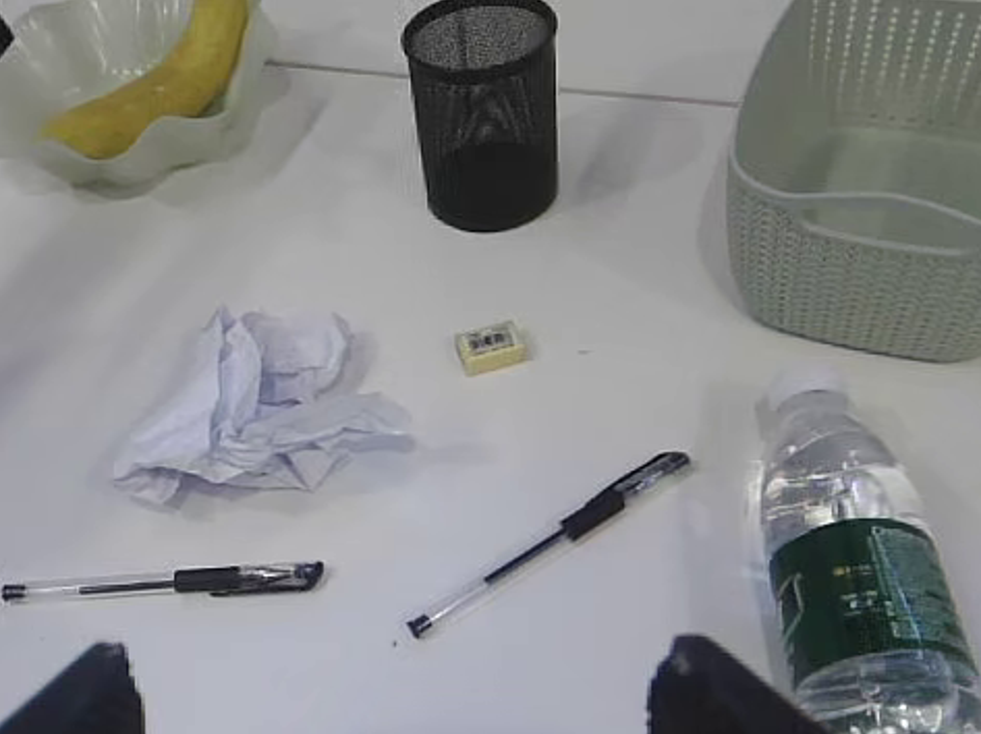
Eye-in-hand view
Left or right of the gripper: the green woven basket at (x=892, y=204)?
right
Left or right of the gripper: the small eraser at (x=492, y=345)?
right
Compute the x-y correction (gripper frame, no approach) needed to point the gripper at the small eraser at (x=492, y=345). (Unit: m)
0.060 to the right / 0.093 down
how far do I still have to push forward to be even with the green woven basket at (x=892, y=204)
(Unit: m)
0.317
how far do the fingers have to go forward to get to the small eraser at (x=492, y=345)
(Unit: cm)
40.1
